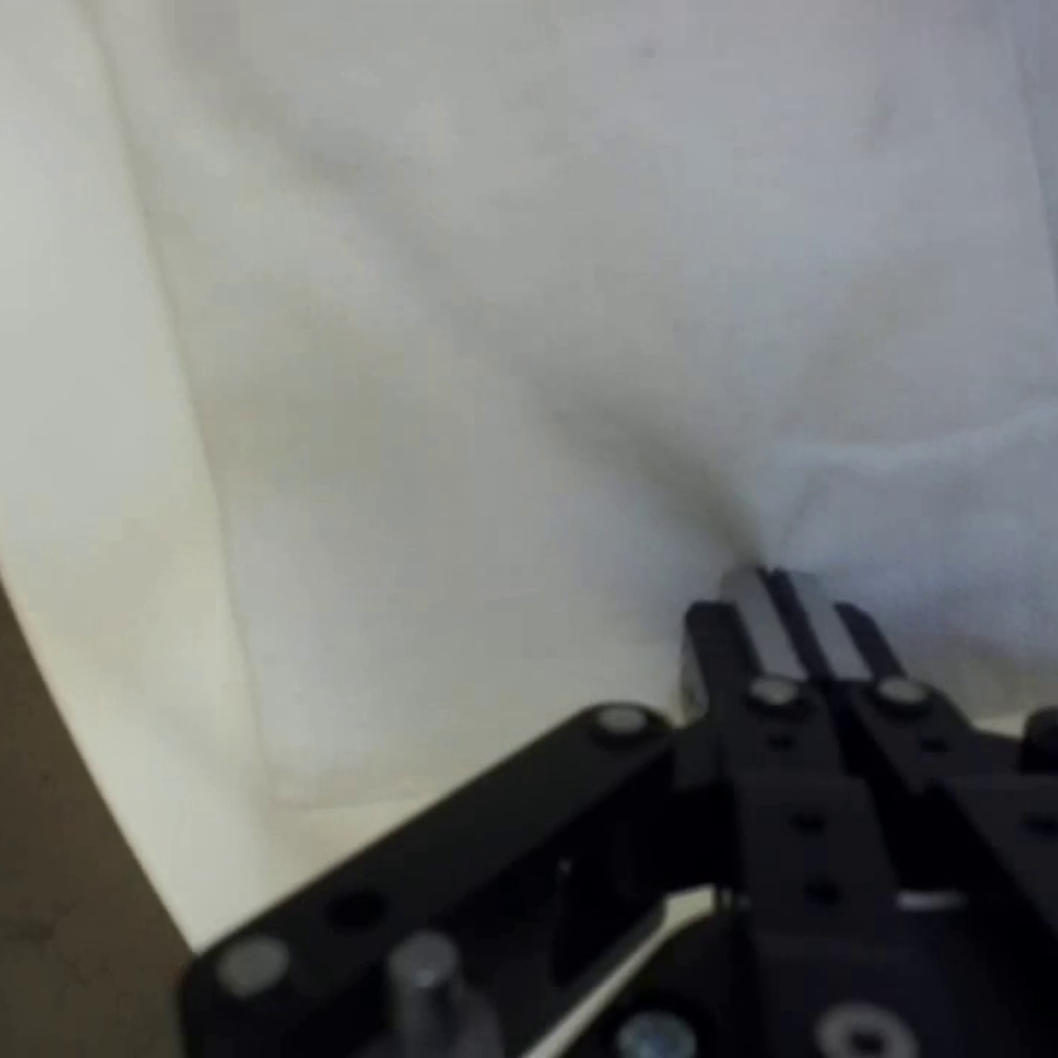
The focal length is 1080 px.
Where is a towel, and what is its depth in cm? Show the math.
Location: (604, 254)
Edge pixels: (195, 404), (1054, 285)
Apparent size = √((1054 - 195)² + (404 - 285)²) = 867 px
True size ≈ 14.7 cm
Distance from the camera = focal length × true size / apparent size = 1080 × 14.7 / 867 = 18.3 cm
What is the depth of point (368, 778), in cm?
20.3
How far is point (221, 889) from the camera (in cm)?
22.1
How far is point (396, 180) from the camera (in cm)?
17.8
